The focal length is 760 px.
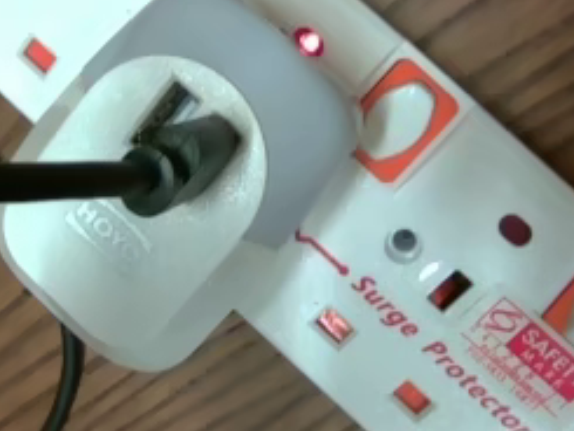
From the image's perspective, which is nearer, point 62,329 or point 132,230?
point 132,230

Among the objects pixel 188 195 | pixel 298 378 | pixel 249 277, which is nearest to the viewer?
pixel 188 195

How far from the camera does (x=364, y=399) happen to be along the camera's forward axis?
166 millimetres

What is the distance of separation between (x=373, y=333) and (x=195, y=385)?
0.219ft

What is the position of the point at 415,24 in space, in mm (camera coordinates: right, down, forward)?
(28, -42, 175)

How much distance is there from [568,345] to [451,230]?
0.105 ft

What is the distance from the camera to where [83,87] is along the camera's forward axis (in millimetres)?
129

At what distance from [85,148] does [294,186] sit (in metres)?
0.036

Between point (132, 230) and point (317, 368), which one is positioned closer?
point (132, 230)

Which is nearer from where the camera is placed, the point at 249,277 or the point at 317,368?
the point at 249,277

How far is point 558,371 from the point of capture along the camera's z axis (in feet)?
0.513

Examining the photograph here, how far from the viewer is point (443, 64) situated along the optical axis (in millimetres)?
175

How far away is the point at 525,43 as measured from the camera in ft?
0.565

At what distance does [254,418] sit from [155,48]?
0.116 metres

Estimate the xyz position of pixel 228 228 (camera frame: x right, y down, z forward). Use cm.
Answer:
(-1.0, 0.2, 12.5)

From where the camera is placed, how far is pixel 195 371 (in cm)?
20.6

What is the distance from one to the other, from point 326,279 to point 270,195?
4.1cm

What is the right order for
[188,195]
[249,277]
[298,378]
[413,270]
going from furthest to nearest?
[298,378] > [413,270] > [249,277] > [188,195]

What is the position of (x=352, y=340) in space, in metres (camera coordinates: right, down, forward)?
(0.013, 0.027, 0.163)

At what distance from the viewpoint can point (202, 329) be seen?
139 mm

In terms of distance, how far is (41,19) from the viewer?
6.38 inches

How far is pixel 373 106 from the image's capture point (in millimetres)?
155
